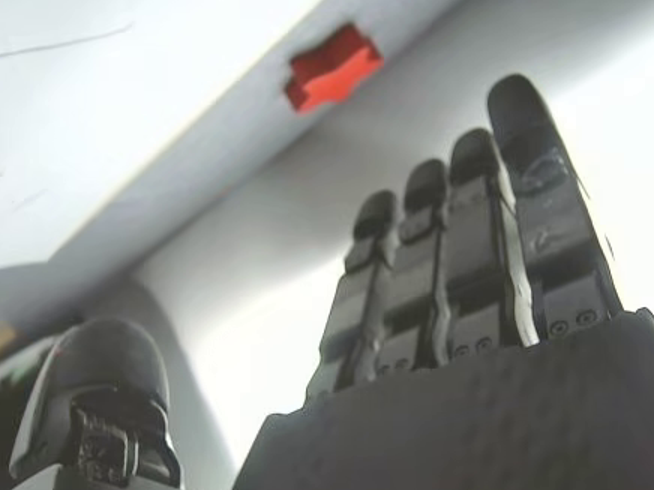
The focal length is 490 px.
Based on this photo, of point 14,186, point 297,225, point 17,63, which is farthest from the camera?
point 297,225

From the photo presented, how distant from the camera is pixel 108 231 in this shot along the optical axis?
0.35 meters

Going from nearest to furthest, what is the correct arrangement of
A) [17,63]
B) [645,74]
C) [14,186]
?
[17,63] → [14,186] → [645,74]

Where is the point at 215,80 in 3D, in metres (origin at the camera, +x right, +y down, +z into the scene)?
(-0.049, -0.073, 0.234)

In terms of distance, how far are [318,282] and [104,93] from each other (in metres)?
0.26

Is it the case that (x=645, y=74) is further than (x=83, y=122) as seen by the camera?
Yes

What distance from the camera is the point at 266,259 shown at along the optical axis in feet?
1.46

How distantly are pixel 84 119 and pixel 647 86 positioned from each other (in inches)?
12.44

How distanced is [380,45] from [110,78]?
19.0cm

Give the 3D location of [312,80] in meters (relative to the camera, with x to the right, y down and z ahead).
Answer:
(-0.007, -0.088, 0.278)

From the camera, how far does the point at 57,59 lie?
0.538 feet

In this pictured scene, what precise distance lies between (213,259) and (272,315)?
74mm

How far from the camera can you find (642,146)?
313 millimetres

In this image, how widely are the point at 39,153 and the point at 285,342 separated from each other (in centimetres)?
28.7

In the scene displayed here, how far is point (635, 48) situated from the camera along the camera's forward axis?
1.000 feet

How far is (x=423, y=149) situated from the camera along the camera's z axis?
0.37m

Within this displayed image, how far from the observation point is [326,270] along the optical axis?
42.5cm

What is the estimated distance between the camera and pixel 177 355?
511 mm

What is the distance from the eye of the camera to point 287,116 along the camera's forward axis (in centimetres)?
34.6

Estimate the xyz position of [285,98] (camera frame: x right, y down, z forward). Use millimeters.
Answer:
(-25, -89, 318)

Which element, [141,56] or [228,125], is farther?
[228,125]

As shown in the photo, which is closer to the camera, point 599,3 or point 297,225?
point 599,3

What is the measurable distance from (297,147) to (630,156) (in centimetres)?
24.2
